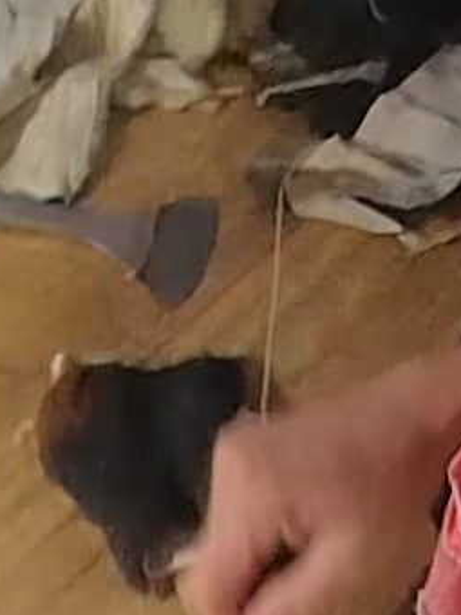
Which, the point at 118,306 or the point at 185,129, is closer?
the point at 118,306

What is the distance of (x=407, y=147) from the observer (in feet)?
2.281

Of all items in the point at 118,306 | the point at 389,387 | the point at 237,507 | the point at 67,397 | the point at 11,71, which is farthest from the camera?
the point at 11,71

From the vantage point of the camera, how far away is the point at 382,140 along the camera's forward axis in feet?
2.308

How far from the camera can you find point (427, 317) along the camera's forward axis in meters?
0.643

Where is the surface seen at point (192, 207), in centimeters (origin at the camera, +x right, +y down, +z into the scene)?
(-2.3, -6.3, 69.3)

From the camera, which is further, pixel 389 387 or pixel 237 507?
pixel 389 387

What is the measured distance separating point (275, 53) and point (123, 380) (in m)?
0.283

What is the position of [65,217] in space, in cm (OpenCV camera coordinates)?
(-10.0, -5.5, 68.1)

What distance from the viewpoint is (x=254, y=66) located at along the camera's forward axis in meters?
0.757

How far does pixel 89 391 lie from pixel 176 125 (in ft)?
0.766

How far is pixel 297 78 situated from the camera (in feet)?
2.438

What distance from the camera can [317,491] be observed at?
1.353 feet

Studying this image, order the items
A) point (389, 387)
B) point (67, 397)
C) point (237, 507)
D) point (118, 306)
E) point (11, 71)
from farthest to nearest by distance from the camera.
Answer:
point (11, 71) > point (118, 306) > point (67, 397) > point (389, 387) > point (237, 507)

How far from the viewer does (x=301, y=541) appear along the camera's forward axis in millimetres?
417

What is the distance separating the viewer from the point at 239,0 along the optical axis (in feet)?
2.520

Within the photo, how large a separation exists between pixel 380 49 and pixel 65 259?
0.273 meters

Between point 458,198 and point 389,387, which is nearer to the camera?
point 389,387

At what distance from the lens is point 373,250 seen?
0.667 metres

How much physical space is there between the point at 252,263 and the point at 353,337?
8.0cm

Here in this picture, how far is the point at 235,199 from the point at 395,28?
0.185m

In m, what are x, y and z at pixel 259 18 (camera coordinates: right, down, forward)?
(0.021, -0.206, 0.779)

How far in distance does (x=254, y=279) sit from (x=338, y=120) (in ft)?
0.498
